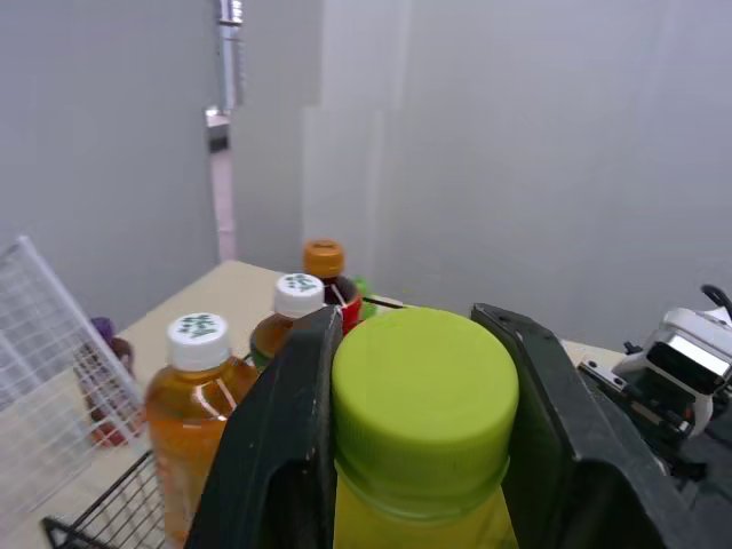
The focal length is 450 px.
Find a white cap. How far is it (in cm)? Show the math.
Pixel: (199, 345)
Edges: (168, 346), (228, 337)
Span in pixels = √((228 − 168)² + (346 − 337)²) = 61 px
Actual span ≈ 3.0 cm
Depth = focal length × actual span / span in pixels = 450 × 3.0 / 61 = 22.1 cm
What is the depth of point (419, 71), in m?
0.886
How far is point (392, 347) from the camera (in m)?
0.079
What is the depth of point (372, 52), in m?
0.884
